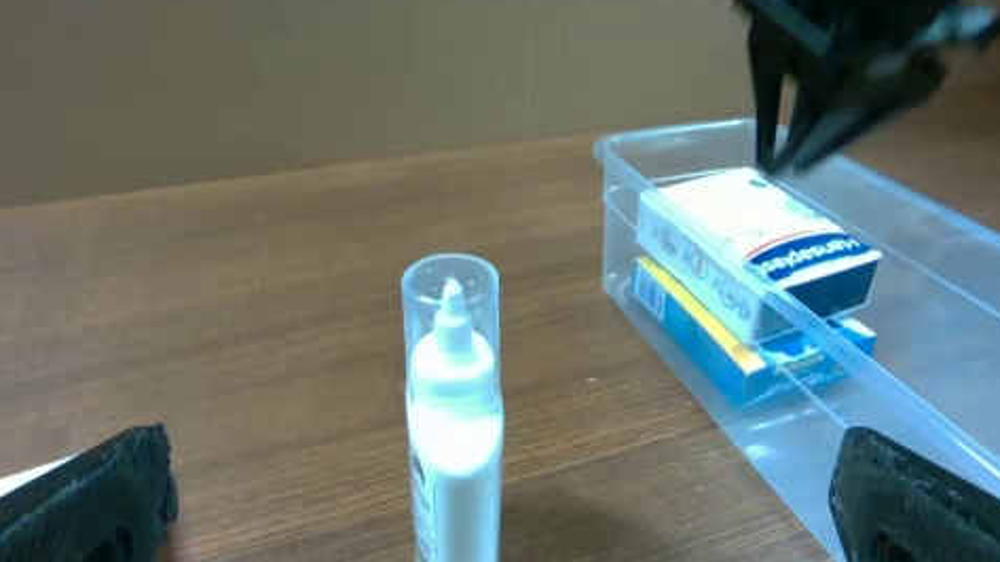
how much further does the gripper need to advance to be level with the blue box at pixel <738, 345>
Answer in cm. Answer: 19.1
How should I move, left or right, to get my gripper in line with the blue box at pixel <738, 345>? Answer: right
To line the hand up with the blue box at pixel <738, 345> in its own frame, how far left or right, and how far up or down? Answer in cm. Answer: 10.8 right, 12.1 down
